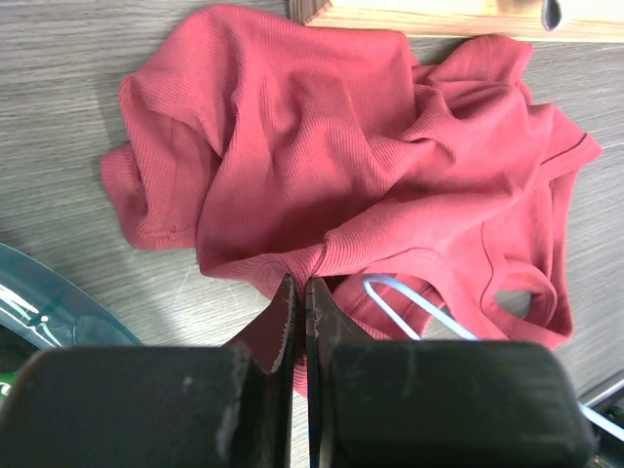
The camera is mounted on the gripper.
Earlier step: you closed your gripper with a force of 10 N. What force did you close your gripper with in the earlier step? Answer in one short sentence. I closed my gripper with a force of 10 N.
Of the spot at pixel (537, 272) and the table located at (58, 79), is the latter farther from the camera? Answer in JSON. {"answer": false}
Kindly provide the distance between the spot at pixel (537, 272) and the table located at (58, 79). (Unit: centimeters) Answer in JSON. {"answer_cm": 36.8}
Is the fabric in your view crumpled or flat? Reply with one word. Crumpled
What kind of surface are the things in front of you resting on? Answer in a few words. A grey wood-grain surface
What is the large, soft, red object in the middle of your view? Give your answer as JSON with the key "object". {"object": "cloth"}
